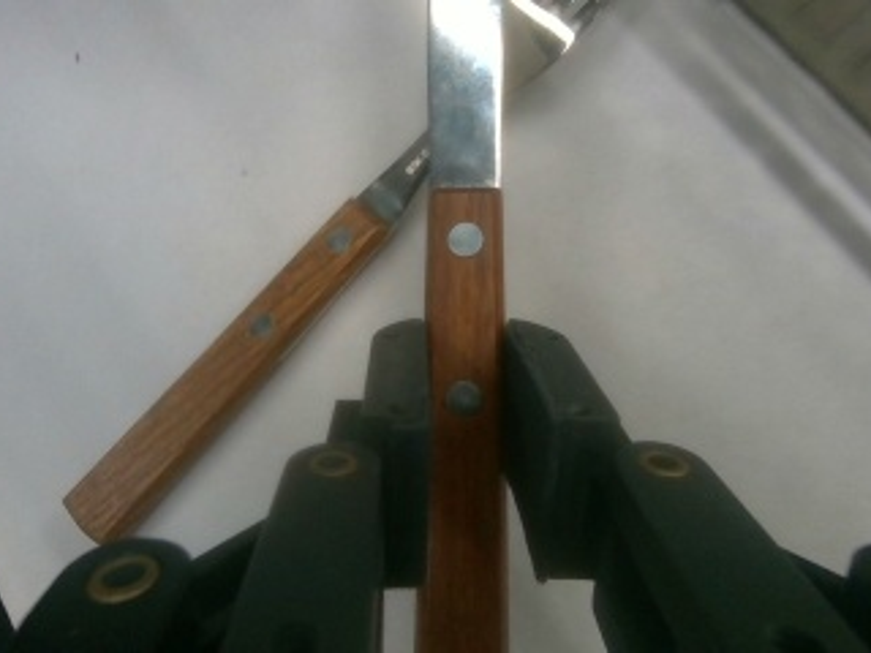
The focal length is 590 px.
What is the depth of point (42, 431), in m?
0.148
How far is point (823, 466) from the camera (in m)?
0.131
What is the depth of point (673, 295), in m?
0.141
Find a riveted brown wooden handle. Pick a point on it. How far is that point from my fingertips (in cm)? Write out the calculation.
Where the fingertips would meet: at (457, 361), depth ≈ 11.2 cm
Riveted brown wooden handle: at (112, 499), depth ≈ 13.3 cm
Forward = object depth − fingertip depth = 13.3 − 11.2 = 2.1 cm
Right of the fingertips ≈ -7.6 cm
Down from the fingertips ≈ 3.2 cm
Straight-line distance = √(forward² + right² + down²) = √(2.1² + (-7.6)² + 3.2²) = 8.5 cm
